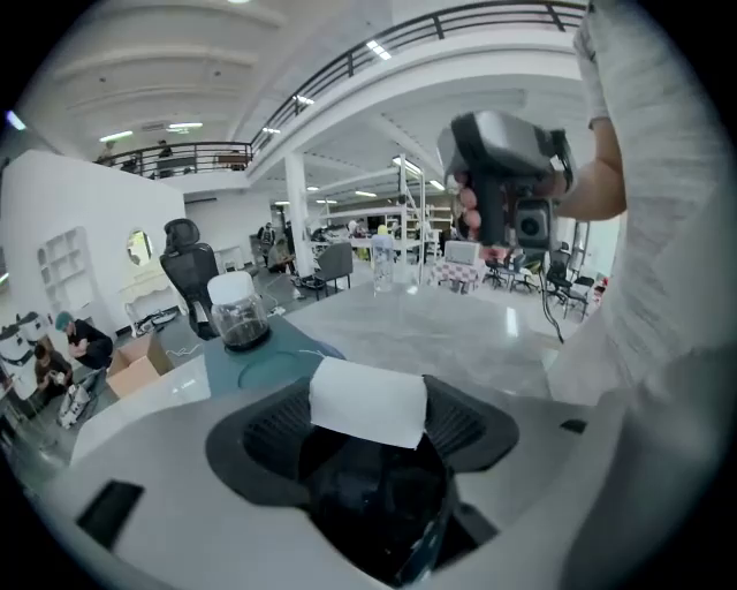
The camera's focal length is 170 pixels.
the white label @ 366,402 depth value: 0.08 m
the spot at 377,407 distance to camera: 0.08 m
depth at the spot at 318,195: 3.42 m
